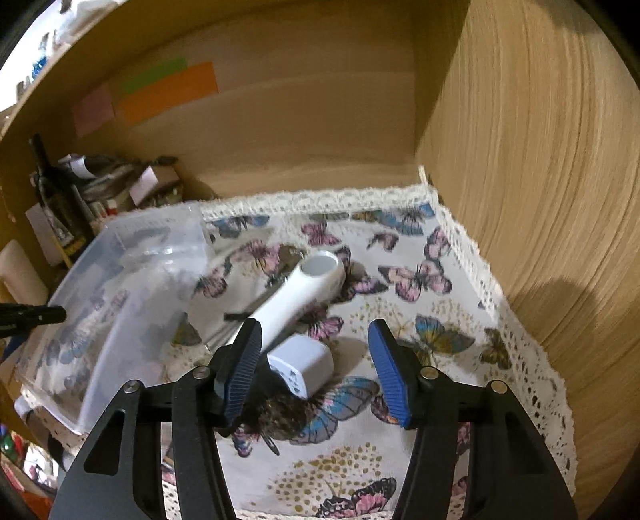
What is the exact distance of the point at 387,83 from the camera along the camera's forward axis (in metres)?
0.289

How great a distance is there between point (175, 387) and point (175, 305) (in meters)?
0.203

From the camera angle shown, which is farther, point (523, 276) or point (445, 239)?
point (445, 239)

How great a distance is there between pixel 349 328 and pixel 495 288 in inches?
5.37

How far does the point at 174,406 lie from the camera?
0.056 meters

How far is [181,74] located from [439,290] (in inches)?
19.16

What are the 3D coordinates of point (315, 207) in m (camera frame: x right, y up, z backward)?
(0.003, 0.082, -0.345)

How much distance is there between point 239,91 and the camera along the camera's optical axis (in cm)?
30.6

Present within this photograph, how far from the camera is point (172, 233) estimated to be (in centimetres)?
28.1

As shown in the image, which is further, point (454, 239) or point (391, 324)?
point (454, 239)

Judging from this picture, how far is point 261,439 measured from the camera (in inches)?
5.36

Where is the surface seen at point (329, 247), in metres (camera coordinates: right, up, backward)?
(0.017, 0.021, -0.285)

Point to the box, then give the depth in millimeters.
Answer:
(132, 287), 261 millimeters

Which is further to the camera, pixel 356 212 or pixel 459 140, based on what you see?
pixel 356 212

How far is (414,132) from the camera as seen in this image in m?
0.338

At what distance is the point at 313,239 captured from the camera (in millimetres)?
299

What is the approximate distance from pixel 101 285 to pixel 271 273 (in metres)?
0.272

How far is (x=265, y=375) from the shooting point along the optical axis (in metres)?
0.165

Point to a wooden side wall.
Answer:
(541, 200)

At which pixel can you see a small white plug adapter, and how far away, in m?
(301, 365), 0.144 m
